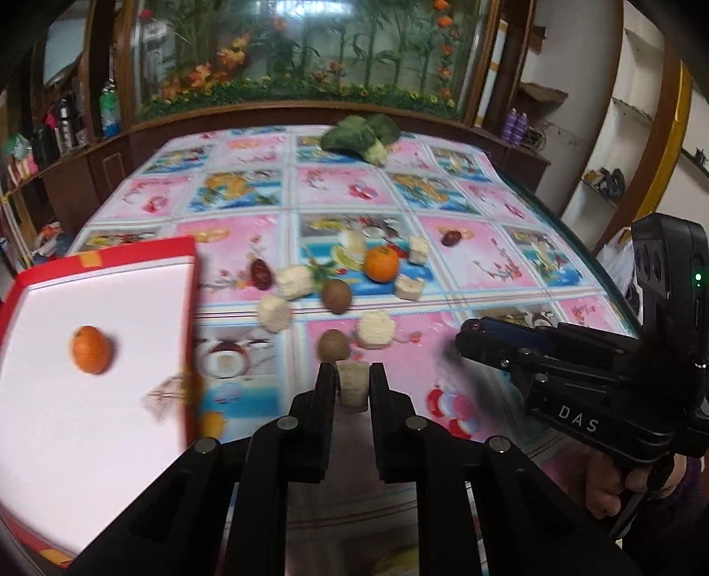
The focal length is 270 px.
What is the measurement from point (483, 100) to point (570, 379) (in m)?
1.71

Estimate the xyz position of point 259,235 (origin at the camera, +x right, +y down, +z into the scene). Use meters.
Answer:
(-0.094, -0.065, 0.262)

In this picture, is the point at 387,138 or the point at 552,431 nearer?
the point at 552,431

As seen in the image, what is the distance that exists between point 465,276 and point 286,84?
4.206 ft

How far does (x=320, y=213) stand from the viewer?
30.0 centimetres

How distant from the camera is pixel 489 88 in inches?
42.11

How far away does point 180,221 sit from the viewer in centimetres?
26.6

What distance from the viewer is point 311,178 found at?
365 mm

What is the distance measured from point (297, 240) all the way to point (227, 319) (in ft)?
0.36

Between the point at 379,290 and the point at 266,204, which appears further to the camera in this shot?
the point at 266,204

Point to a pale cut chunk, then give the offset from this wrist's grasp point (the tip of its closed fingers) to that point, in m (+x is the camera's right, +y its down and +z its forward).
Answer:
(352, 387), offset (0.001, 0.003, -0.017)

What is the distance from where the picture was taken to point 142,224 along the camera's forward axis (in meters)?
0.26

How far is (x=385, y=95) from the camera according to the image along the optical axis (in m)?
1.08

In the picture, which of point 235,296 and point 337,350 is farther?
point 235,296

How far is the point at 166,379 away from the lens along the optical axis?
0.477 feet

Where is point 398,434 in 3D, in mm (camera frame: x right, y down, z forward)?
(14, 41, 76)

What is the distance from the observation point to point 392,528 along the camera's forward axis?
11.0cm

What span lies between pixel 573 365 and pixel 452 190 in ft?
1.27
